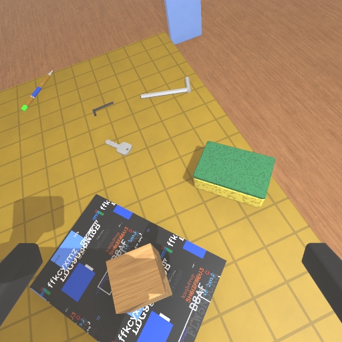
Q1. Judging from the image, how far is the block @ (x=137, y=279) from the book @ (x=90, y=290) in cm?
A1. 8.0

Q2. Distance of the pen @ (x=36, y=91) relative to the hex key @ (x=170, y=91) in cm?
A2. 26.4

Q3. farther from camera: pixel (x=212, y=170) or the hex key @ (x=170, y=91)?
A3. hex key @ (x=170, y=91)

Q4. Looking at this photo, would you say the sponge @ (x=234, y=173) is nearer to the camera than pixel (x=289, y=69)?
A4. Yep.

